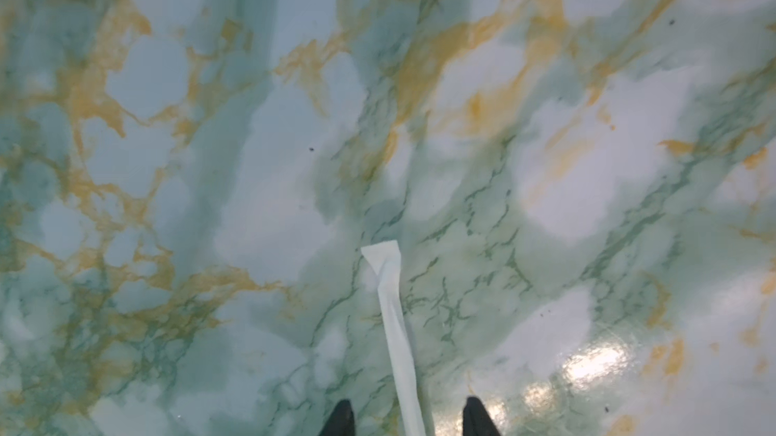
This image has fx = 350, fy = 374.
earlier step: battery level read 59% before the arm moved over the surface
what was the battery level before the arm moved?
the battery level was 59%.
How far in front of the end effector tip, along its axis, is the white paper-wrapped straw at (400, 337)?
~40 millimeters
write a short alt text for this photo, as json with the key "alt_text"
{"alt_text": "a narrow white strip on a shiny marble-patterned surface, seen from above with two dark gripper tips at the bottom"}
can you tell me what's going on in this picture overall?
a thin, white, slightly twisted strip with a flattened, flared end lies on a glossy marble-patterned surface in green, white and gold. two dark gripper tips poke in at the bottom edge, and there's a bright light reflection at the lower right.
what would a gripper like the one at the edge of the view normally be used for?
it's used for grabbing, holding and moving objects.
